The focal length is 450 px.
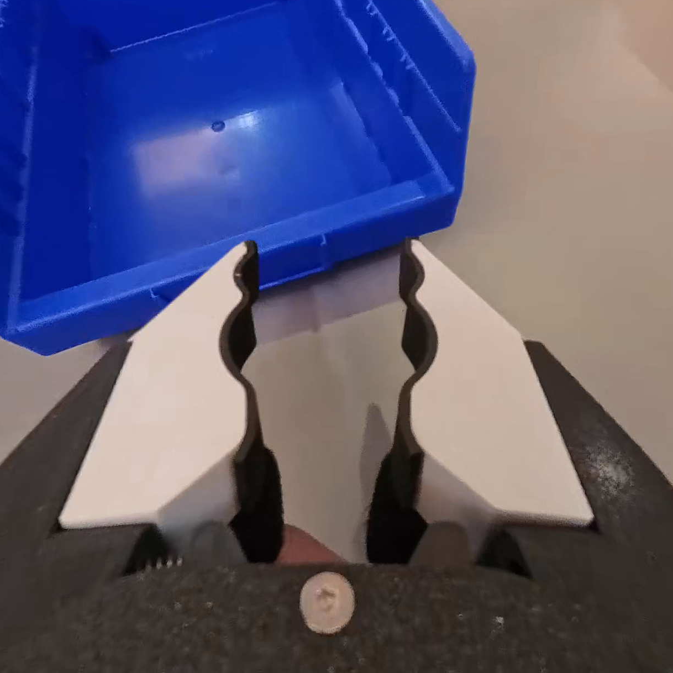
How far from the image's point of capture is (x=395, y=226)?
19.8 cm

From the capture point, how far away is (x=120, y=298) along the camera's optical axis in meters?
0.18

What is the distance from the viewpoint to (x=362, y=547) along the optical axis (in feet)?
0.61

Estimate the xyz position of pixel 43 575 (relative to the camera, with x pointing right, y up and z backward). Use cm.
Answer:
(-3.6, -2.9, -5.9)

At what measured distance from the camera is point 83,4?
12.15 inches

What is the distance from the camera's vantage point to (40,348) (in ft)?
0.65

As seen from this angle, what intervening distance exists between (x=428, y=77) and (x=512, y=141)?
108 millimetres

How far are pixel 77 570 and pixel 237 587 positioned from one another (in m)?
0.02

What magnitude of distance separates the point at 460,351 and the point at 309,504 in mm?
127

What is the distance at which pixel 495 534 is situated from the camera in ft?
0.22

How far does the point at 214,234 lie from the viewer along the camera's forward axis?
0.25 m

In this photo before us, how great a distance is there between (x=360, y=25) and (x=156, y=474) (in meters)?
0.26

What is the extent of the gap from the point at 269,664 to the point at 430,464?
1.36 inches

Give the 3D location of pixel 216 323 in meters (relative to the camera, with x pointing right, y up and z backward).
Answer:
(-0.026, 0.004, -0.098)

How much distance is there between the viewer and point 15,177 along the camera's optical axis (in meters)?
0.21

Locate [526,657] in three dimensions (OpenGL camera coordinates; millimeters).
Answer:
(19, -32, -49)

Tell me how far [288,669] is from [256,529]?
0.489 feet

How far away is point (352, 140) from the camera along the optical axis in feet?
0.89
